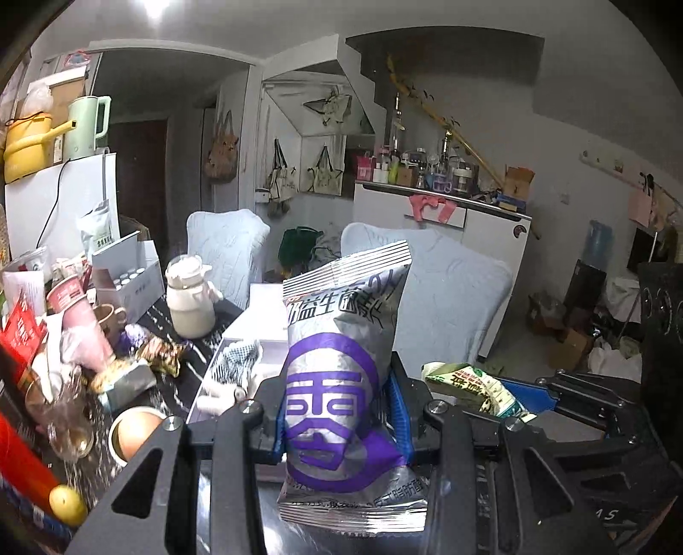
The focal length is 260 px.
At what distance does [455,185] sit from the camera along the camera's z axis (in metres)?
1.50

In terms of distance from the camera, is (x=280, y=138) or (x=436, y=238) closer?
(x=436, y=238)

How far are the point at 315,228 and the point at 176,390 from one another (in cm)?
216.1

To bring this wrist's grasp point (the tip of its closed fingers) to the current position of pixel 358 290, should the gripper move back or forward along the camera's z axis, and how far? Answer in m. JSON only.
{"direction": "back", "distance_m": 0.036}

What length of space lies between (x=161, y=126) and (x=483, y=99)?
379.7 cm

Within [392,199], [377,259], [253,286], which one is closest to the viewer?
[377,259]

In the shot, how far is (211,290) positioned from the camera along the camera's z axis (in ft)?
1.57

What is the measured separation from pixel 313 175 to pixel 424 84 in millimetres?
1338

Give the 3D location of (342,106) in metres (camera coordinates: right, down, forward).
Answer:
(0.022, -1.878, 2.221)

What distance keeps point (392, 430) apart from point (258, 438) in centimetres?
4.4

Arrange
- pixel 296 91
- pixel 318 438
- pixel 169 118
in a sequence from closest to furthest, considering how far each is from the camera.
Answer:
pixel 318 438 < pixel 296 91 < pixel 169 118

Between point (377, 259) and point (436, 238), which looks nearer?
point (377, 259)

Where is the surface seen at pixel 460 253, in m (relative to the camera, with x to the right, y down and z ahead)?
(0.291, -0.085, 0.588)

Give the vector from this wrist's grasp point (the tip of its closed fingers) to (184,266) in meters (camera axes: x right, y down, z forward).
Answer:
(-0.294, -0.077, 0.298)

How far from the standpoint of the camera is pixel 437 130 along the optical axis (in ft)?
5.19

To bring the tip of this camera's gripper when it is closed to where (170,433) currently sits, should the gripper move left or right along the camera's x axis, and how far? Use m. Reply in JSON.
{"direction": "left", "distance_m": 0.052}

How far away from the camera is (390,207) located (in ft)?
5.26

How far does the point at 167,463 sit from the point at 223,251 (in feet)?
2.46

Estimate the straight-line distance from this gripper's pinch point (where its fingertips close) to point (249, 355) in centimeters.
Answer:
28.0

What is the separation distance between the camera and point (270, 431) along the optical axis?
0.07 m

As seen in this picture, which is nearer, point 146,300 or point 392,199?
point 146,300

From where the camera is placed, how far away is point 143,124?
221.5cm

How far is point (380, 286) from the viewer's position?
100 millimetres

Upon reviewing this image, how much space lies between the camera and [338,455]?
0.06 metres

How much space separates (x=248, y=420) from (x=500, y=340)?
216.8 cm

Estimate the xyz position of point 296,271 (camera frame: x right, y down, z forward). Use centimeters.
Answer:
(-38.8, -15.3, 227.1)

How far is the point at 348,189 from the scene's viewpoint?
2.56m
